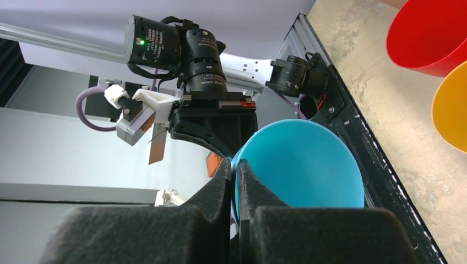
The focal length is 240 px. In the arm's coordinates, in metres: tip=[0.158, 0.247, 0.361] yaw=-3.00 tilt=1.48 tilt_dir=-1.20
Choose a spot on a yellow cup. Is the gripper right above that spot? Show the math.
Yellow cup: pixel (450, 101)
Spot straight below the gripper: (272, 164)
Gap right in the picture ≈ 0.033 m
Gap up in the picture ≈ 0.068 m
Picture right, in the arm's axes = (cos(yaw), sin(yaw)) = (cos(-3.00), sin(-3.00)) = (-0.990, -0.141)
Picture up, in the arm's axes = (-sin(yaw), cos(yaw)) = (0.141, -0.990)
Move = gap right * picture right + gap up * picture up = 0.033 * (-0.990, -0.141) + 0.068 * (0.141, -0.990) = (-0.023, -0.072) m
Target = tip + move = (0.158, 0.247) + (-0.023, -0.072) = (0.135, 0.175) m
Length of the move = sqrt((-0.023)^2 + (-0.072)^2) = 0.076 m
Lined up (within 0.02 m)? 0.076 >= 0.02, so no
